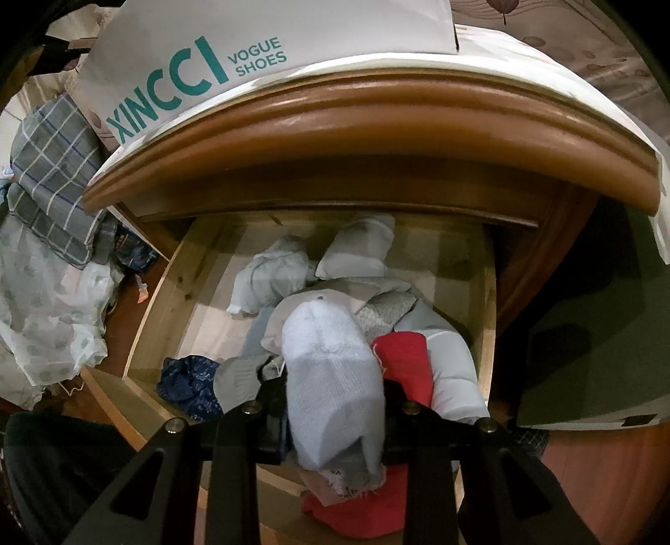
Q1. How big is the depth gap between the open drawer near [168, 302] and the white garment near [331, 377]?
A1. about 20.6 cm

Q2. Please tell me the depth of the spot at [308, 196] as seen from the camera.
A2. about 15.1 cm

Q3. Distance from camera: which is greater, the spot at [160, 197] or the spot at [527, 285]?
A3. the spot at [160, 197]

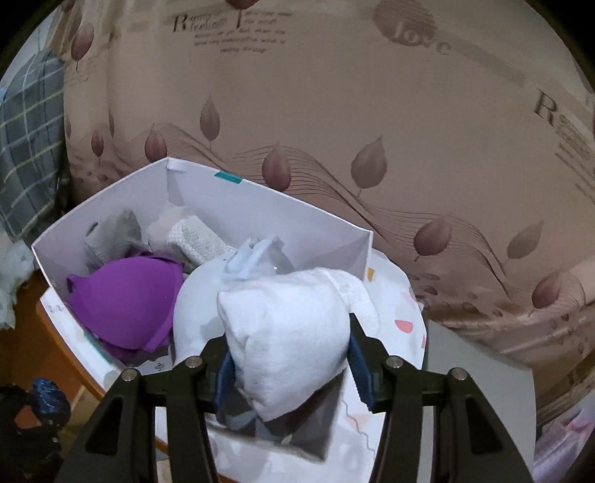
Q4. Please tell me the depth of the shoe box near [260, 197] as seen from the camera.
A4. about 26.2 cm

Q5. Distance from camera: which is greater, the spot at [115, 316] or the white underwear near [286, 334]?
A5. the spot at [115, 316]

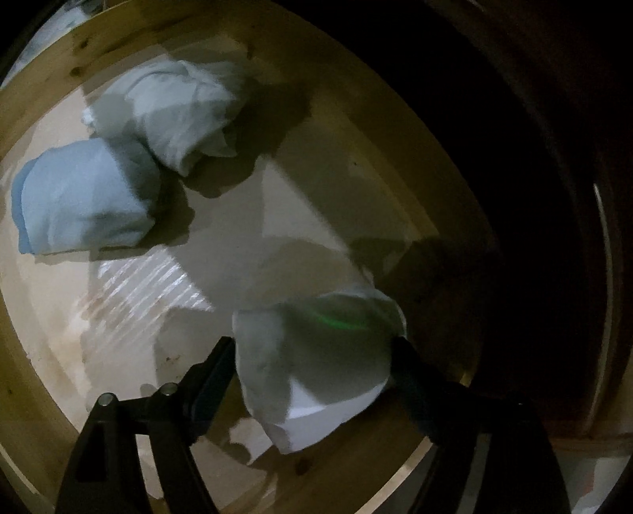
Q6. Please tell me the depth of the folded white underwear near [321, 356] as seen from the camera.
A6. about 8.5 cm

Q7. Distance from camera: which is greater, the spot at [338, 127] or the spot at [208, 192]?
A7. the spot at [338, 127]

